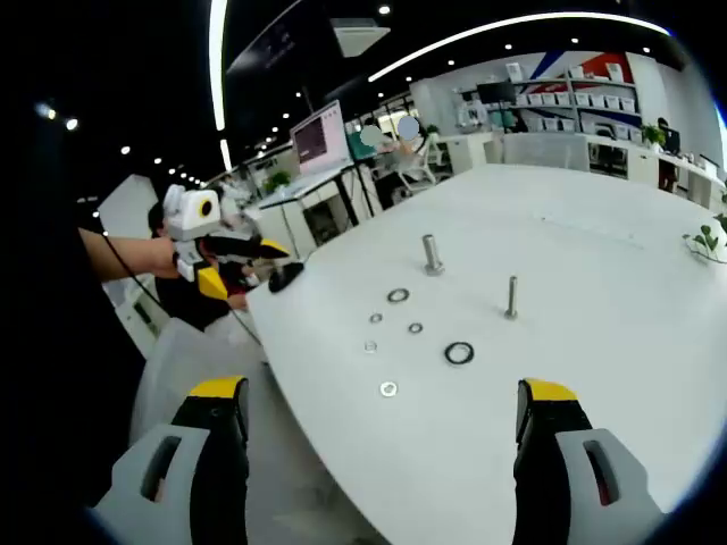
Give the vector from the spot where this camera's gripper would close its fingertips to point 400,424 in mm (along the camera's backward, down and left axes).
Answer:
(-76, 79, -23)

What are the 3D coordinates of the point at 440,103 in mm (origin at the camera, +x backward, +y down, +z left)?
(-2767, -2560, -998)

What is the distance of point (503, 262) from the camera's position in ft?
1.155

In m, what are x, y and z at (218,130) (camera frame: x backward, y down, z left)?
(-2.521, -2.185, 2.260)

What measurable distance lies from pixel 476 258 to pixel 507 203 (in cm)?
27.8

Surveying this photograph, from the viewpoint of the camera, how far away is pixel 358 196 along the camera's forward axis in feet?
7.150

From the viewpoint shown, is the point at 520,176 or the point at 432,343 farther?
the point at 520,176

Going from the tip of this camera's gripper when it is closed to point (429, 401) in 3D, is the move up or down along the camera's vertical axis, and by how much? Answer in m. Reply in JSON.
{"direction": "down", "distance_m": 0.061}

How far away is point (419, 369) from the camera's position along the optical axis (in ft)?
0.819

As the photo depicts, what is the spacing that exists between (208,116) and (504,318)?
375.0 centimetres

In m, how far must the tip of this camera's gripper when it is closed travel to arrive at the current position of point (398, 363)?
0.146

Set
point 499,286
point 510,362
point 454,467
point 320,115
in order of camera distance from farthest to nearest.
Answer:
point 320,115 > point 499,286 > point 510,362 > point 454,467

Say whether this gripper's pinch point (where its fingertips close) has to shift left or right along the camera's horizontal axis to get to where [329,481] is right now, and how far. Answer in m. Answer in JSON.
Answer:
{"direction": "left", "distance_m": 0.045}

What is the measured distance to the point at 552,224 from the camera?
39.8cm

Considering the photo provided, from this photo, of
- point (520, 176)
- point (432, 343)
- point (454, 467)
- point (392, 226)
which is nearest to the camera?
point (454, 467)

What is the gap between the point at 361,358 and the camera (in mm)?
287

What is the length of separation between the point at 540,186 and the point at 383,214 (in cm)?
51.5

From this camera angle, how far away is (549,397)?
0.235ft

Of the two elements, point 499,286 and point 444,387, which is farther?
point 499,286

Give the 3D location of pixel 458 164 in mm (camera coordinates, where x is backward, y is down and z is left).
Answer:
(-2559, -1381, -1043)

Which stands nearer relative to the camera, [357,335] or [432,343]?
[432,343]

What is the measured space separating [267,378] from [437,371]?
234 millimetres

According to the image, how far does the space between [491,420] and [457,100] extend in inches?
146.48

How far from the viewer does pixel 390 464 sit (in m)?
0.168

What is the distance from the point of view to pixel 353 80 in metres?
2.729

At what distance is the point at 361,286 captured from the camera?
41.7cm

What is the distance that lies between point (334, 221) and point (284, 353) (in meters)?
2.517
